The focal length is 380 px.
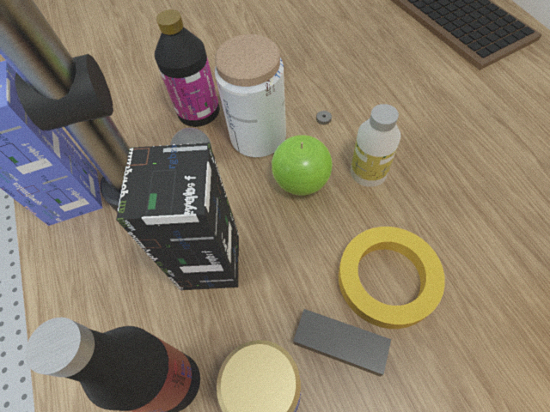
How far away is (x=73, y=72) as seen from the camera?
34.3 cm

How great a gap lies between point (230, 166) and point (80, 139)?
0.20 meters

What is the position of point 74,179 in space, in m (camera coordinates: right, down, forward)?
(-0.241, -0.032, 0.462)

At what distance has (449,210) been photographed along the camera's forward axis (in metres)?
0.49

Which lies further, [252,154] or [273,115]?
[252,154]

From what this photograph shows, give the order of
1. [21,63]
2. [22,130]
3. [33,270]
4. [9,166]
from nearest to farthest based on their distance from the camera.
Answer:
[21,63], [22,130], [9,166], [33,270]

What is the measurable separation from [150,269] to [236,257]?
111mm

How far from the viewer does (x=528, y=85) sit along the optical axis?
59.3 centimetres

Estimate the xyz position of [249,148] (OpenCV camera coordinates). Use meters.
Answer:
(-0.035, -0.079, 0.532)

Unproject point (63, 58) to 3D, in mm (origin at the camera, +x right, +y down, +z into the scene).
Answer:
(-181, -126, 327)

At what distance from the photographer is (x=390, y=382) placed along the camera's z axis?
1.317ft

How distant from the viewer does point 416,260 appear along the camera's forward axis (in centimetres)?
45.1

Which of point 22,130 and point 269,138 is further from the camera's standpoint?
point 269,138

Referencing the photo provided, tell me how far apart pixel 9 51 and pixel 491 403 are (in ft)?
1.76

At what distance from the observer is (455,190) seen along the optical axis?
509mm

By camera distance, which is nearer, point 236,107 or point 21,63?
point 21,63

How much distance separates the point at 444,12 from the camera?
2.174ft

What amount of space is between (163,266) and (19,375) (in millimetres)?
1116

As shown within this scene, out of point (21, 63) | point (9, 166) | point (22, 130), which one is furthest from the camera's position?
point (9, 166)

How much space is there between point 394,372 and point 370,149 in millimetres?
248

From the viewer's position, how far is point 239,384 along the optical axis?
0.30m

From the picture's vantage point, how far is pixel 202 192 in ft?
1.01

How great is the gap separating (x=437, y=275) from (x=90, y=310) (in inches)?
15.96
